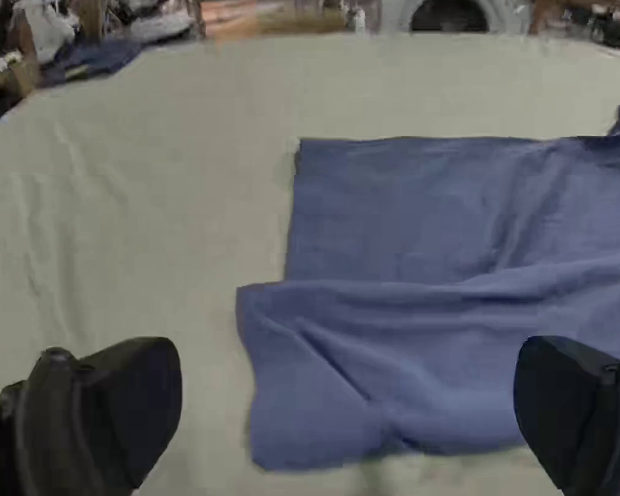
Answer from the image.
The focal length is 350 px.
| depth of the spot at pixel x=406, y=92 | 0.525 m |
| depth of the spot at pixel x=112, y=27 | 3.262 m |
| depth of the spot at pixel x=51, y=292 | 0.289 m |
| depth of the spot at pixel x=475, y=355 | 0.223 m |
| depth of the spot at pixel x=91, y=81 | 0.700 m |
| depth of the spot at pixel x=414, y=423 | 0.199 m |
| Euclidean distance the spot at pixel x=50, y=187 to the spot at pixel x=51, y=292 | 0.205 m |
